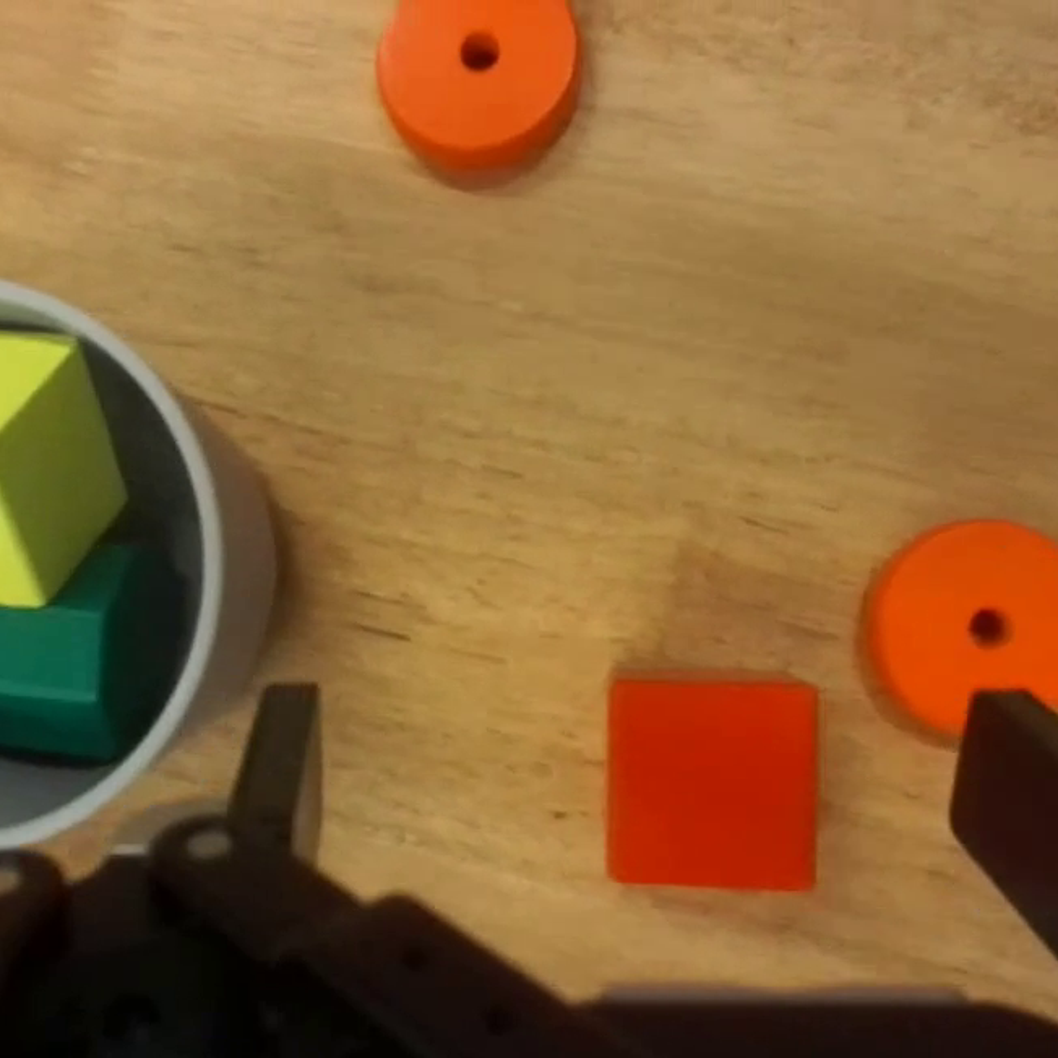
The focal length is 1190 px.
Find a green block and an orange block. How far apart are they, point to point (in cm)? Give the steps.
Green block: at (15, 679), depth ≈ 19.6 cm
Orange block: at (714, 735), depth ≈ 18.9 cm
Offset in the image plane ≈ 11.4 cm
Depth offset = 19.6 - 18.9 = 0.7 cm
Total distance = sqrt(offset in the image plane^2 + depth offset^2) = sqrt(11.4^2 + 0.7^2) = 11.4 cm
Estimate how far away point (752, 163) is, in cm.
21.6
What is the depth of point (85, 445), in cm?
19.3
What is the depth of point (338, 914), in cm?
9.7
